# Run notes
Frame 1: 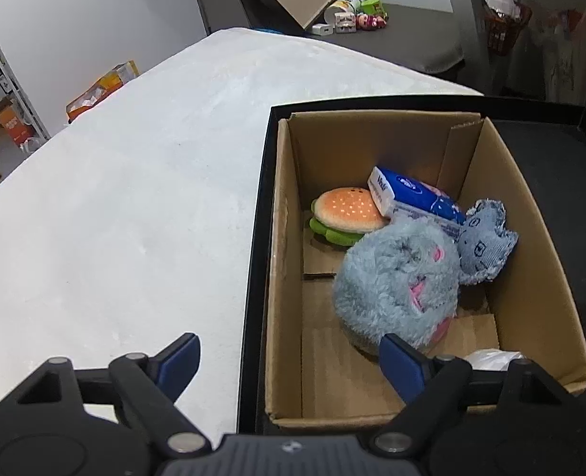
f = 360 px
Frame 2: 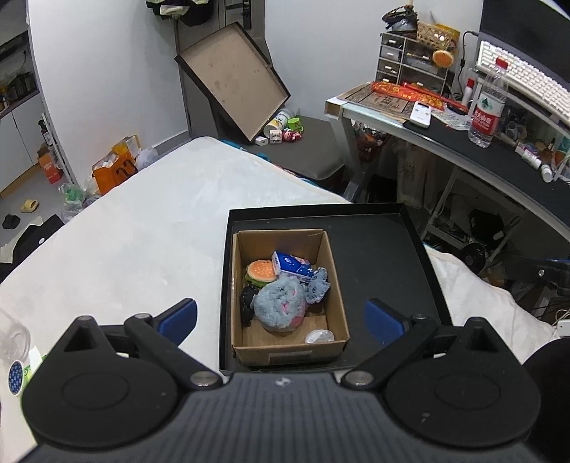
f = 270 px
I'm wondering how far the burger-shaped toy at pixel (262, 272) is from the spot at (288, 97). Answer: 87.5 centimetres
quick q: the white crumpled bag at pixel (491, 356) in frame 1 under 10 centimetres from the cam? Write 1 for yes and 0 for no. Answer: 0
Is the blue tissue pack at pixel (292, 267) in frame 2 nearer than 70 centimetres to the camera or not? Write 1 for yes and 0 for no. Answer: 1
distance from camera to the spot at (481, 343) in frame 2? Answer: 7.2 centimetres
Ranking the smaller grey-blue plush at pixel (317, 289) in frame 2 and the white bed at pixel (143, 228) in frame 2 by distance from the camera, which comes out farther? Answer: The white bed
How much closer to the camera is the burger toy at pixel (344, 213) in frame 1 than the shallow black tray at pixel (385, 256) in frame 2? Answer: 27.3 centimetres
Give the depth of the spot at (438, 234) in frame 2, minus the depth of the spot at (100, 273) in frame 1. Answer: 52.6 centimetres
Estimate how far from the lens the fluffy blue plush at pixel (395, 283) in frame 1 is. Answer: 18.5 centimetres
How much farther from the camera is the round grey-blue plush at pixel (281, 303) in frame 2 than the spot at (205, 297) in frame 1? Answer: 11.5 centimetres
